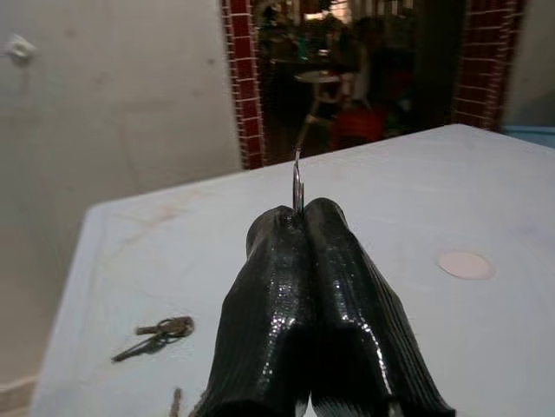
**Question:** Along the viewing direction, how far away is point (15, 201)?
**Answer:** ~35.4in.

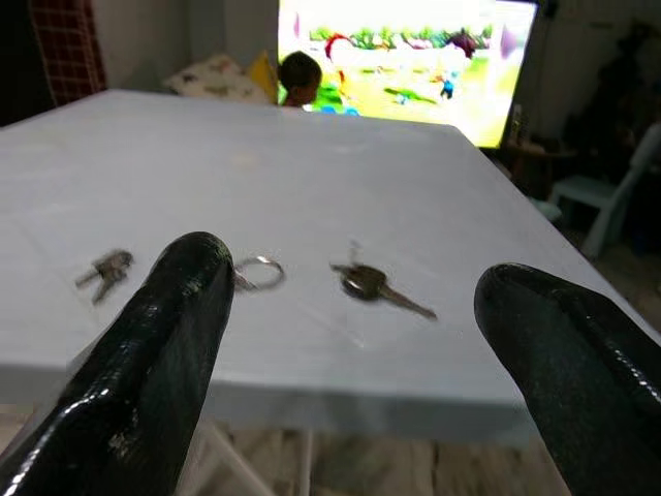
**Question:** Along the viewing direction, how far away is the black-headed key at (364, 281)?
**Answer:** ~13.1in.

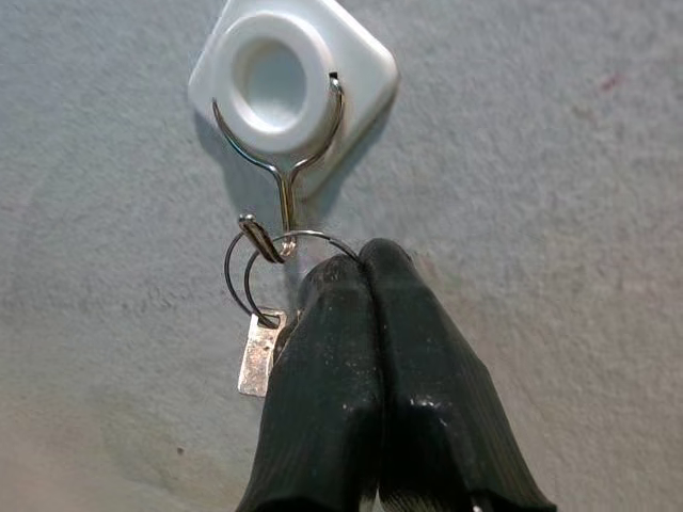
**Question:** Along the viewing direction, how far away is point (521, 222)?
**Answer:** ~3.8in.

